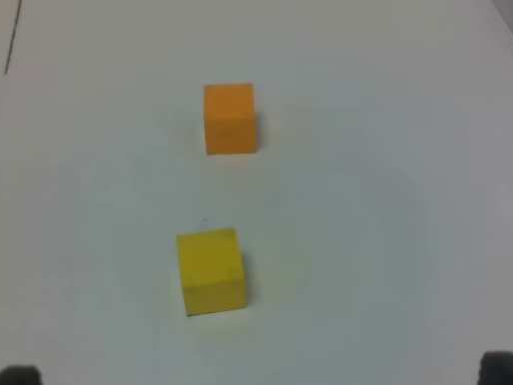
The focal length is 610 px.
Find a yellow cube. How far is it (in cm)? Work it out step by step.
Pixel: (210, 264)
Endpoints: (206, 231), (217, 311)
Apparent size = sqrt((217 - 206)^2 + (311 - 231)^2) = 81 px
Real size ≈ 5.4 cm
Depth = focal length * real size / apparent size = 610 * 5.4 / 81 = 40.7 cm
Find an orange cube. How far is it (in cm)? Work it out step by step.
Pixel: (228, 104)
Endpoints: (230, 85), (230, 154)
Apparent size = 154 - 85 = 69 px
Real size ≈ 5.5 cm
Depth = focal length * real size / apparent size = 610 * 5.5 / 69 = 48.6 cm
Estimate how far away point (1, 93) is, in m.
0.552
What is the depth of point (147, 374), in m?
0.382
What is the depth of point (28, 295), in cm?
41.8
